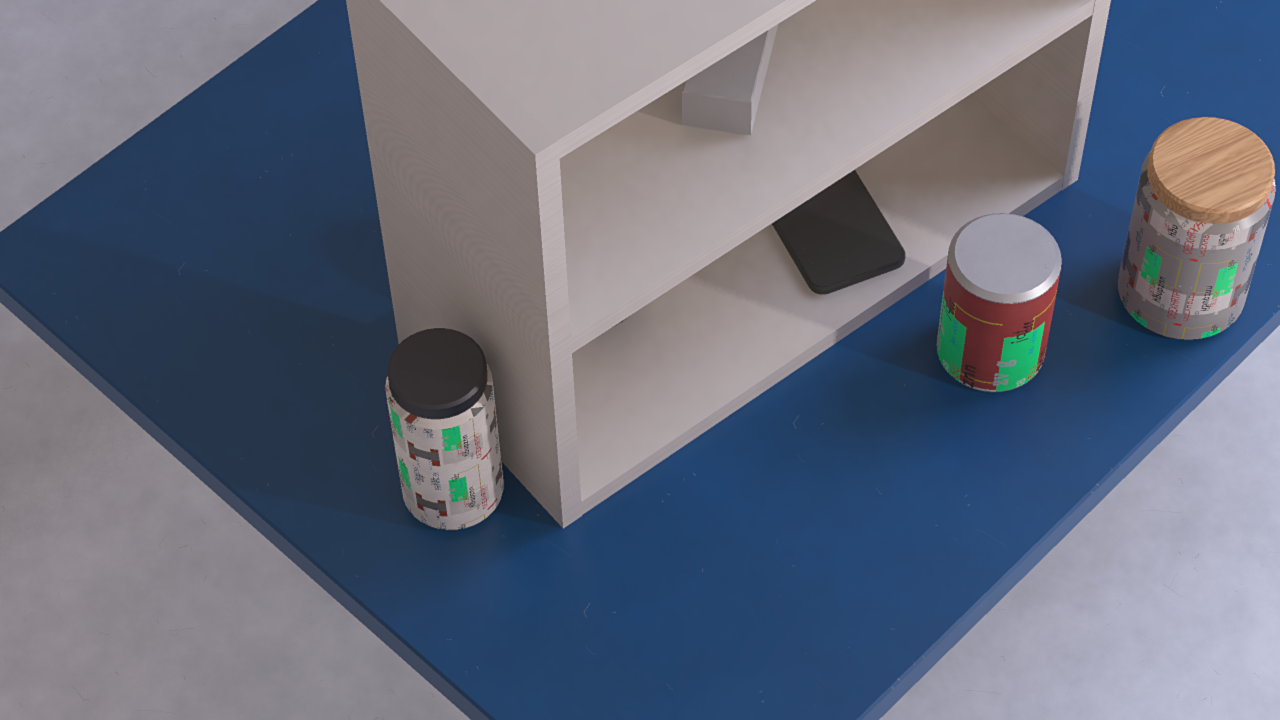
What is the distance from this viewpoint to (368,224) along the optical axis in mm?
1934

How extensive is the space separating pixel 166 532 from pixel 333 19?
26.47 inches

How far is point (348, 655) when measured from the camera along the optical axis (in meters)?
2.45

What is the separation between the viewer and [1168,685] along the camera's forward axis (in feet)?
7.94

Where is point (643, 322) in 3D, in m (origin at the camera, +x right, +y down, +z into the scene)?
(0.002, -0.026, 1.860)

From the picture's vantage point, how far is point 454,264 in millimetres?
1677

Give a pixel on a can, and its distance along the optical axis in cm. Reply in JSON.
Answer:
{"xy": [998, 301], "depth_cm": 175.4}

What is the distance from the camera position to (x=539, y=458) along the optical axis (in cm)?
174.6

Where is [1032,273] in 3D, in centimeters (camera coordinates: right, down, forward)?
(25.5, -5.6, 176.2)

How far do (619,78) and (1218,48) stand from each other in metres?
0.68

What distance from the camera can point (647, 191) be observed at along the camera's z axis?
1690 mm

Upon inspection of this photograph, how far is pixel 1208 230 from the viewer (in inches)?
69.33

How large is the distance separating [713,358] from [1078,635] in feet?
2.44

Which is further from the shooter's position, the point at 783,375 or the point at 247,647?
the point at 247,647

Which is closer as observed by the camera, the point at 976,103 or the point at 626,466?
the point at 626,466

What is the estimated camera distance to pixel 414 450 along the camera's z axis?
1709mm

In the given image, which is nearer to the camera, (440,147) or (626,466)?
(440,147)

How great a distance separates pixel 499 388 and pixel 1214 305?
489 mm
